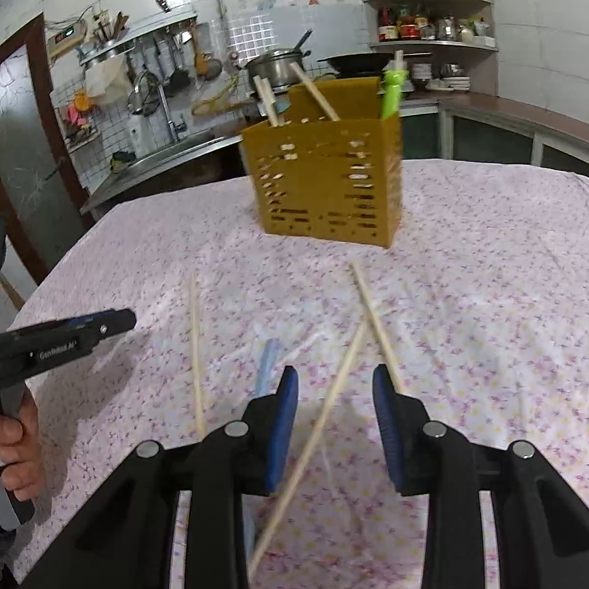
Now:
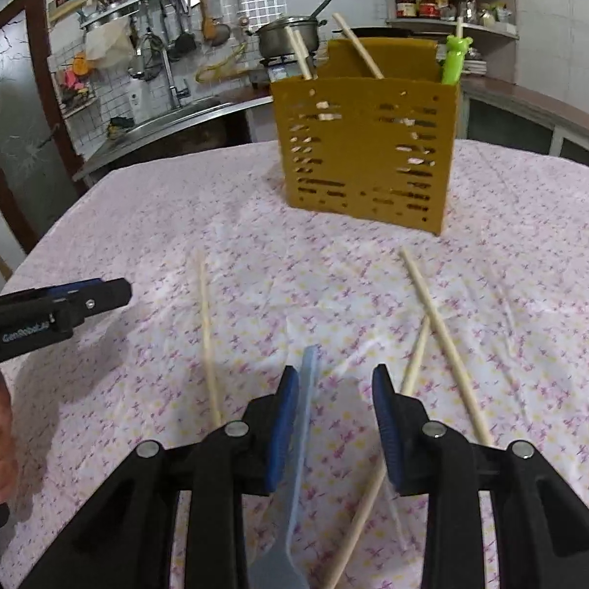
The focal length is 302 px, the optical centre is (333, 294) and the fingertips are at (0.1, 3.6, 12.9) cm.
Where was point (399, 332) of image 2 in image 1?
[341, 327]
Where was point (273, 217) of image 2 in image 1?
[251, 242]
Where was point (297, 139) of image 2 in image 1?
[268, 177]
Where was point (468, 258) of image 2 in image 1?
[409, 264]
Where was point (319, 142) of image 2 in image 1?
[284, 178]
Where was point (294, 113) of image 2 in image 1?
[262, 155]
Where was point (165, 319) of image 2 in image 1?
[164, 325]
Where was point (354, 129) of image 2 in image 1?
[310, 165]
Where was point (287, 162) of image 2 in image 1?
[261, 196]
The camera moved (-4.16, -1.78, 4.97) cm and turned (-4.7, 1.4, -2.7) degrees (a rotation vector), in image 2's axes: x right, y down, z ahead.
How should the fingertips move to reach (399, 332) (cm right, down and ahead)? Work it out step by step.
Same point in image 1: (341, 327)
Lens distortion: small
Corrected for the turn = (341, 327) rotated by (4.7, -1.4, 2.7) degrees = (333, 302)
Parallax in x = 333 - 399 = -66 px
Pixels from centre = 333 - 333 = 0 px
Depth = (focal length * move right - pixels from centre * move ahead) / parallax = (302 * (-4.16) - 0 * 4.97) / (-66) = (-1256.32 - 0) / (-66) = -1256.32 / (-66) = 19.0 cm
Right of the camera ~ 4.3 cm
Down from the camera ~ 2.5 cm
Offset = (right, down, depth) - fingertips = (4.3, 2.5, 19.0) - (0.1, 3.6, 12.9) = (4.2, -1.1, 6.1) cm
Between the fingers? no
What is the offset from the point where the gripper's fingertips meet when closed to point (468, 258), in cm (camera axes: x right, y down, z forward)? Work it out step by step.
Same point in image 1: (409, 264)
Lens distortion: too large to triangulate
Estimated depth ~ 22.4 cm
Right of the camera ~ 10.9 cm
Down from the camera ~ -2.9 cm
Offset = (right, down, depth) - fingertips = (10.9, -2.9, 22.4) - (0.1, 3.6, 12.9) = (10.8, -6.5, 9.5) cm
Between the fingers? no
